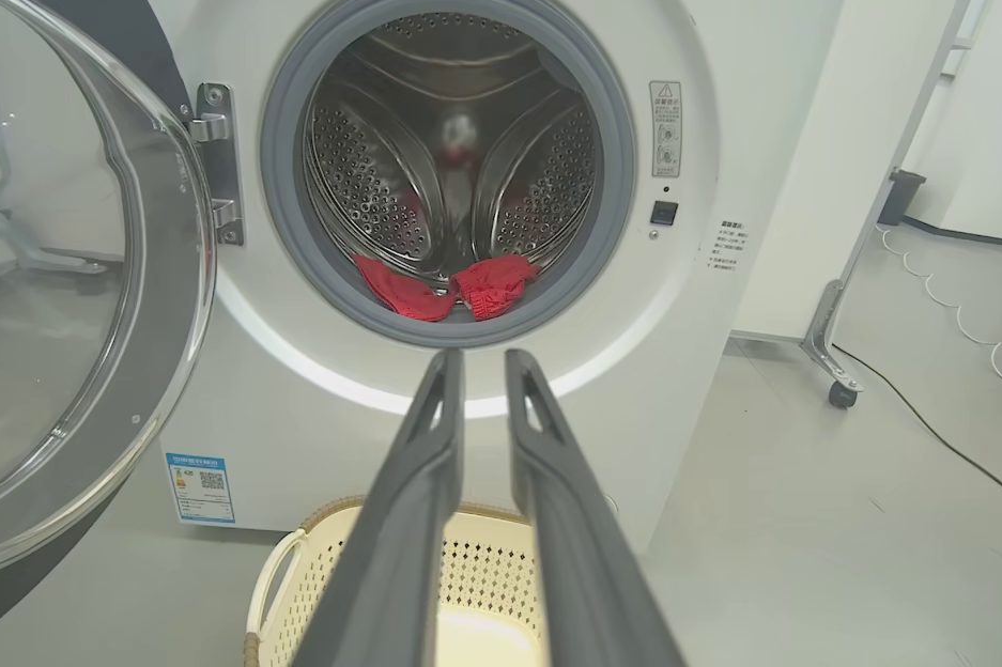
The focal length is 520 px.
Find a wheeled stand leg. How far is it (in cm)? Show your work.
Position in the image: (843, 392)
Endpoints: (820, 301), (839, 407)
Size in the image = sqrt((839 - 820)^2 + (407 - 301)^2) = 108 px
Physical size ≈ 22.2 cm
Depth = focal length * physical size / size in the image = 520 * 22.2 / 108 = 106.9 cm
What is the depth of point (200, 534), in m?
0.59
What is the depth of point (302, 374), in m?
0.49
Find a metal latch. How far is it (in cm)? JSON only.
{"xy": [211, 125], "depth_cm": 40.3}
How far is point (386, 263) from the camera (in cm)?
53.2
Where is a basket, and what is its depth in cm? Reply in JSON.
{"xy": [491, 625], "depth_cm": 52.0}
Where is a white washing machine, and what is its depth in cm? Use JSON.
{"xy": [619, 56], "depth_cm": 39.3}
